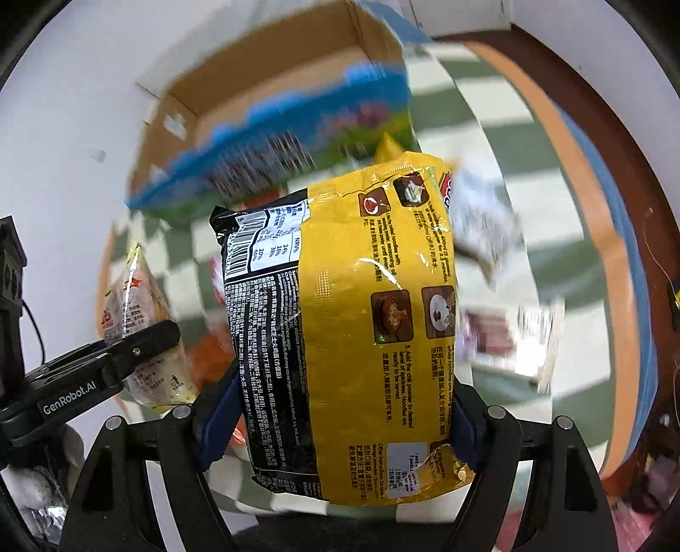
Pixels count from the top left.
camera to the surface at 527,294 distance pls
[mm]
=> about 197mm
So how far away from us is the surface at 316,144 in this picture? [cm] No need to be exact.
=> about 24cm
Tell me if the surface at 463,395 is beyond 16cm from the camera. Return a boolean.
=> false
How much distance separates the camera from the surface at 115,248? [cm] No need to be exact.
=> about 41cm
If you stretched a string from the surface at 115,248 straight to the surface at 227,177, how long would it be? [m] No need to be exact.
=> about 0.39m
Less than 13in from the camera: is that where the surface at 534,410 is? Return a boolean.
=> true
